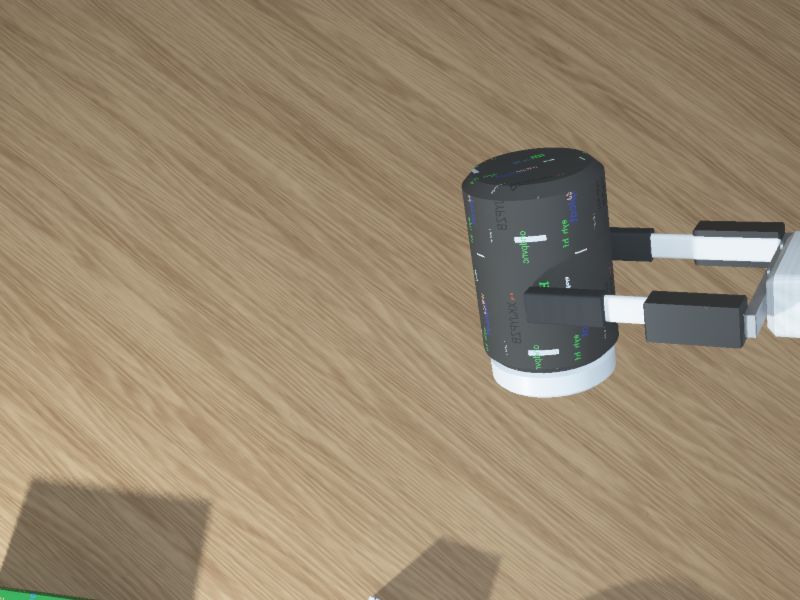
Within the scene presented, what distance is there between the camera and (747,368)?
0.901 meters

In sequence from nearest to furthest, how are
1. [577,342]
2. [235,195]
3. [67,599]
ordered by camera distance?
[577,342], [67,599], [235,195]

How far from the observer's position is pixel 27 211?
94.5cm

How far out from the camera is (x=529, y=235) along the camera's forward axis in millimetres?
574

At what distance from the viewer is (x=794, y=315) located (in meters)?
0.531

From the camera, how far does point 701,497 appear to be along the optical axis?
87.4 centimetres

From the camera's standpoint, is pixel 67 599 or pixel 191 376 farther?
pixel 191 376

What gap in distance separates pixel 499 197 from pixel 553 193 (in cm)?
2.7

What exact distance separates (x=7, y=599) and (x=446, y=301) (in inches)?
15.68

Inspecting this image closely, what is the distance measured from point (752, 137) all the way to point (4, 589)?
69.0 centimetres

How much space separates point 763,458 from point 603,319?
385mm

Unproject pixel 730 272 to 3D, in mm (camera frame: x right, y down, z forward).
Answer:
(271, -23, 923)

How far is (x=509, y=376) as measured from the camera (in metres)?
0.622

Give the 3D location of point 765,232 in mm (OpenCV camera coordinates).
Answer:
(194, -36, 597)

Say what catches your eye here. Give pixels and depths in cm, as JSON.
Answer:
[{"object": "jar", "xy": [540, 245], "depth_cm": 57.5}]

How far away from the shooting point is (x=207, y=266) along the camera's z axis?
93.0 cm

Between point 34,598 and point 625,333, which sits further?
point 625,333

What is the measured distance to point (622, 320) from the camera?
0.561m
